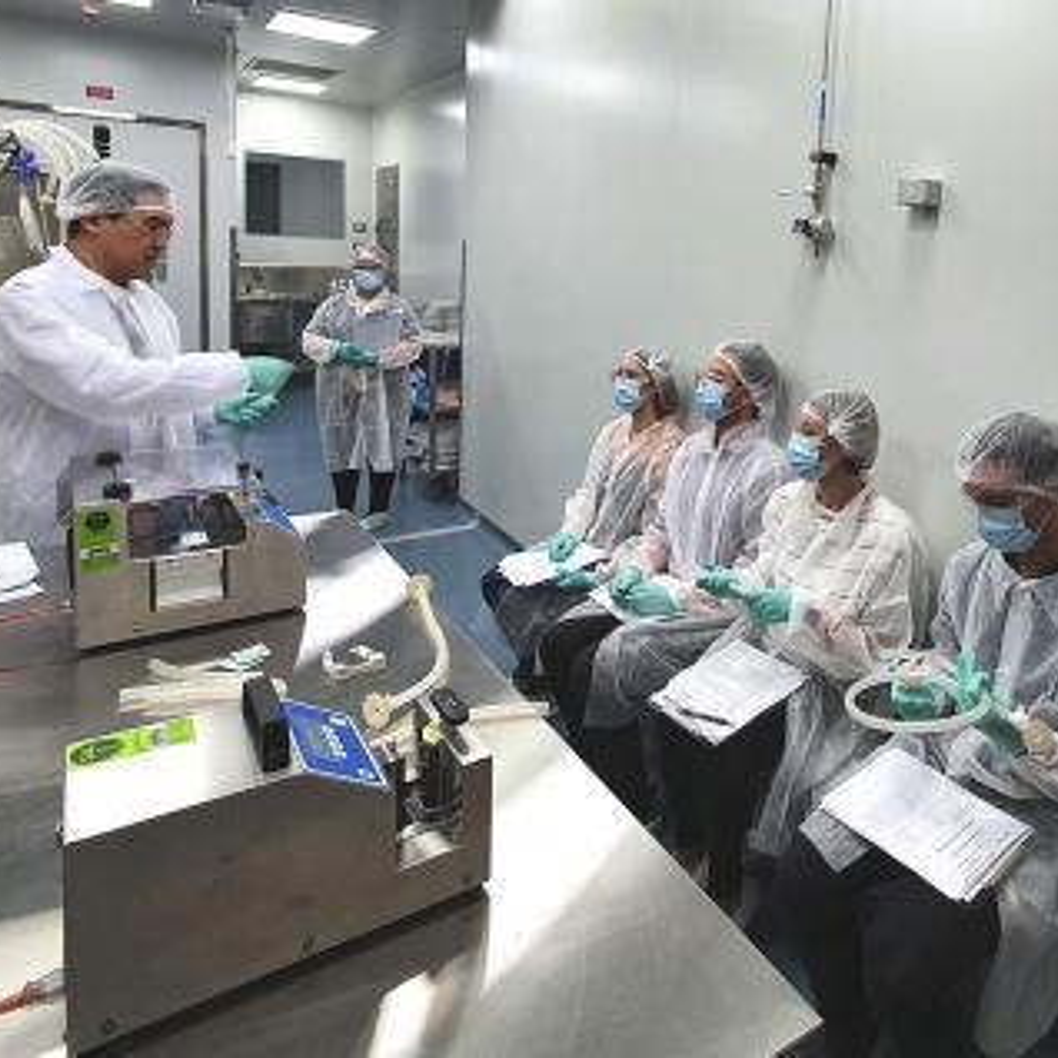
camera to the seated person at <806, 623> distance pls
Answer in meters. 1.94
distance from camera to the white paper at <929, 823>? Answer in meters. 1.63
